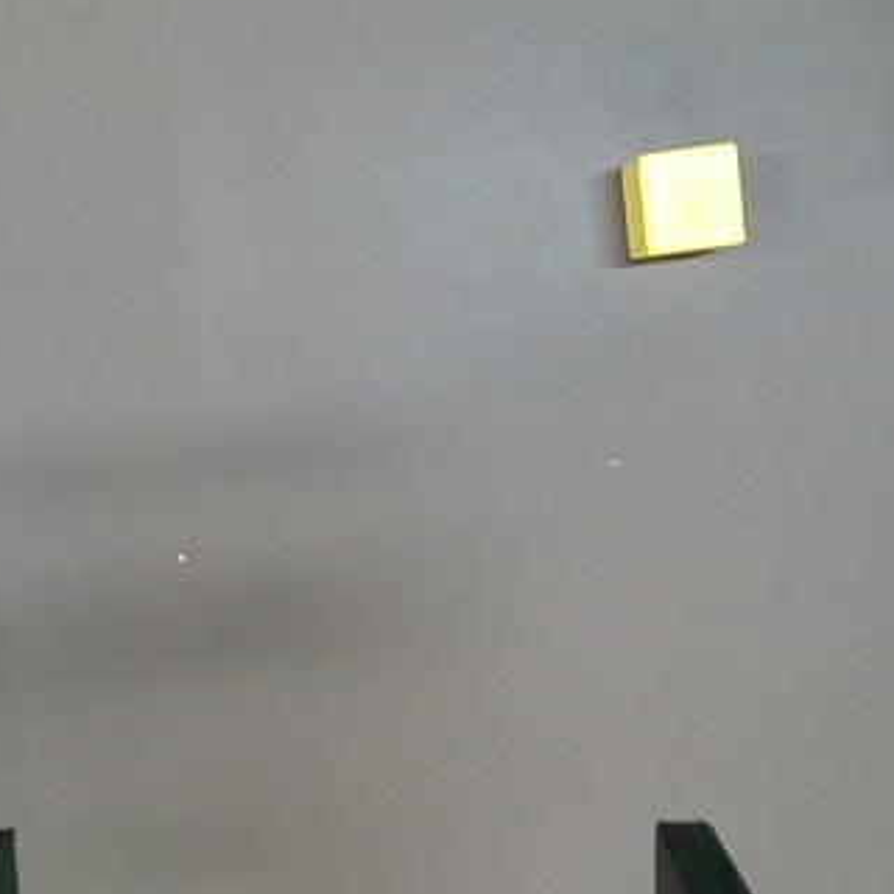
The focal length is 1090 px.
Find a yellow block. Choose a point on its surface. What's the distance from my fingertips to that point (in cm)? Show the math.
Where the fingertips would meet: pixel (338, 845), depth ~ 16.4 cm
Yellow block: pixel (685, 205), depth ~ 53.3 cm
Ahead = object depth - fingertip depth = 53.3 - 16.4 = 36.9 cm
Right of the fingertips ~ 14.7 cm
Down from the fingertips ~ -18.1 cm
Straight-line distance = sqrt(ahead**2 + right**2 + down**2) = sqrt(36.9**2 + 14.7**2 + (-18.1)**2) = 43.6 cm
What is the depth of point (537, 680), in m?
0.616
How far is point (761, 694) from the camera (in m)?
0.616
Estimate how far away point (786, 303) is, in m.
0.585
